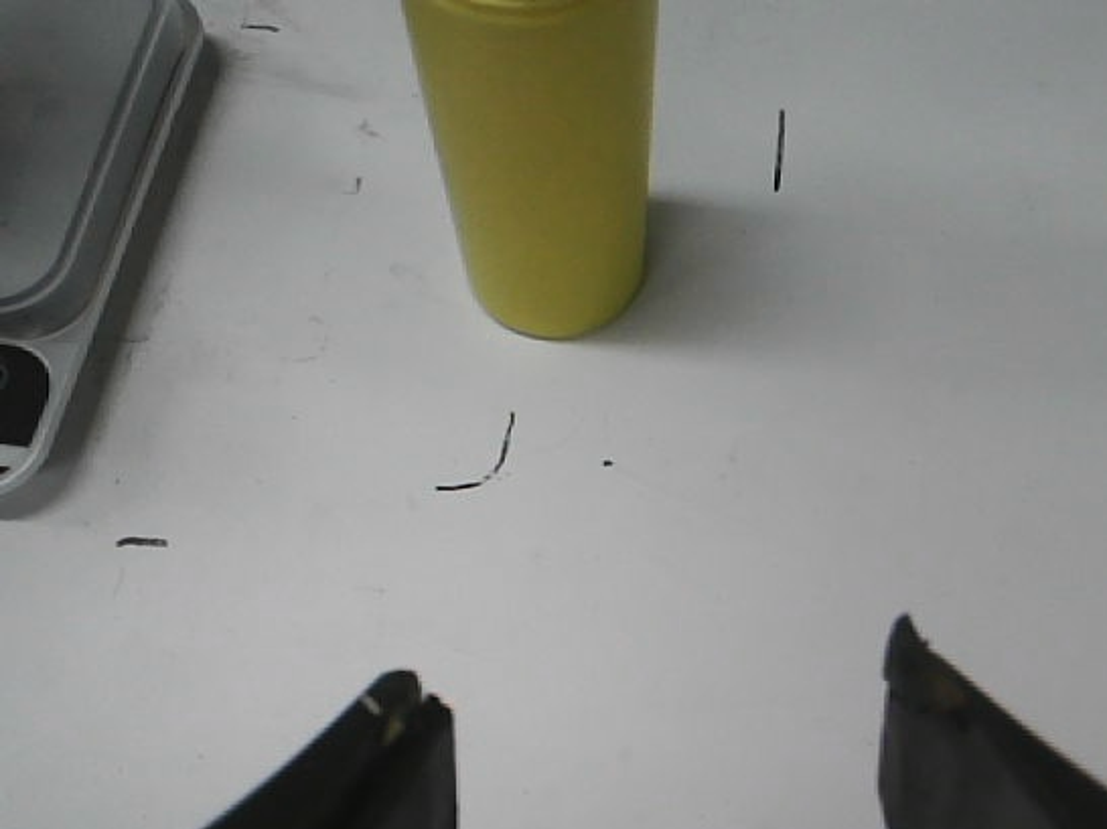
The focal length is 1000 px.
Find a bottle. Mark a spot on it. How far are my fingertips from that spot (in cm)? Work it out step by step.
Where the fingertips would meet: at (668, 736), depth ≈ 11.7 cm
Bottle: at (538, 86), depth ≈ 24.0 cm
Forward = object depth - fingertip depth = 24.0 - 11.7 = 12.3 cm
Right of the fingertips ≈ -2.8 cm
Down from the fingertips ≈ -12.2 cm
Distance = √(forward² + right² + down²) = √(12.3² + (-2.8)² + (-12.2)²) = 17.5 cm
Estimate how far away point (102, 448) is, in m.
0.326
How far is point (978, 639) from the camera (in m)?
0.314
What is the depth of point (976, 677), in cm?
30.9
